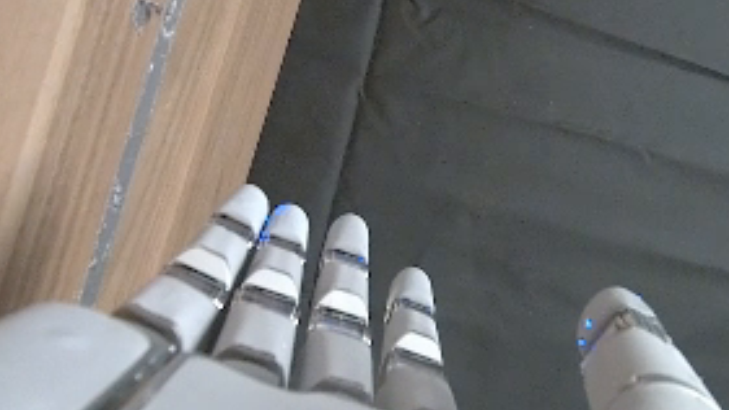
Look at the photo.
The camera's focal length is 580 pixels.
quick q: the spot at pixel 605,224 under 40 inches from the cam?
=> Yes.
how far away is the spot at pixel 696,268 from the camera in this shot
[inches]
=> About 21.6 inches.
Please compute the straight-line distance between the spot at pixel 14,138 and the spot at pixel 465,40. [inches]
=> About 16.9 inches.
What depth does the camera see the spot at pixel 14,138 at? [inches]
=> About 7.8 inches.
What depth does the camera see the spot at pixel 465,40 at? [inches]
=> About 21.7 inches.
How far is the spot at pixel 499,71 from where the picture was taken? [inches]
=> About 21.7 inches.
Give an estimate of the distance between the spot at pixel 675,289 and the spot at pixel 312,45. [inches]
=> About 16.2 inches.
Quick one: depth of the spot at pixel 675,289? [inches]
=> About 21.5 inches.
